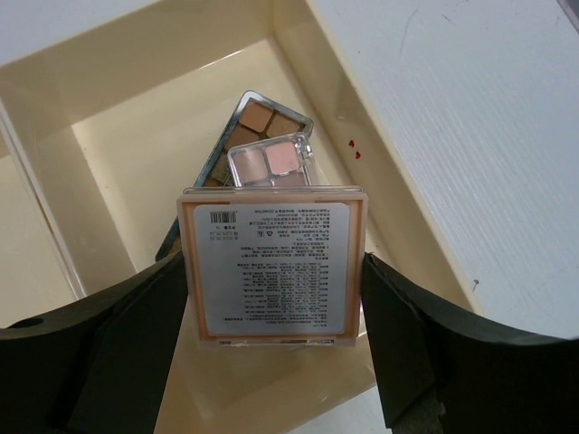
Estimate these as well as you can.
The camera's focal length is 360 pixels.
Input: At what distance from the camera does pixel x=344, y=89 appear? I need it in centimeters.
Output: 18.7 cm
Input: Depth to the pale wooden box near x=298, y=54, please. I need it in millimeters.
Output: 226 mm
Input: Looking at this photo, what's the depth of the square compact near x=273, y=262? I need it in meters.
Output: 0.137 m
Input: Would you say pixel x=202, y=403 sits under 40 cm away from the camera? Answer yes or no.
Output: Yes
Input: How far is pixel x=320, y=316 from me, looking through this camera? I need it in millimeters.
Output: 142 mm
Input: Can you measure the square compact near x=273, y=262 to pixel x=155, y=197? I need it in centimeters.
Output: 13.5 cm
